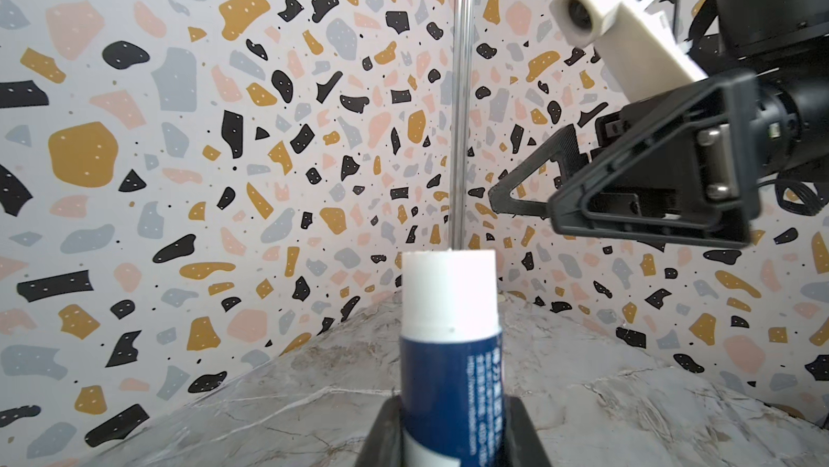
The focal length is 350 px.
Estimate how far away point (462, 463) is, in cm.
6.6
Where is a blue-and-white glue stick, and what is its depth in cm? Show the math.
Location: (451, 334)
Opposite edges: (401, 386), (501, 384)
Apparent span = sqrt((501 - 401)**2 + (386 - 384)**2) = 100 px
Real span ~ 2.0 cm
Distance from the camera = focal length * real span / apparent span = 350 * 2.0 / 100 = 7.0 cm
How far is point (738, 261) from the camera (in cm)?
57.8
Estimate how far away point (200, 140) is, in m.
0.458
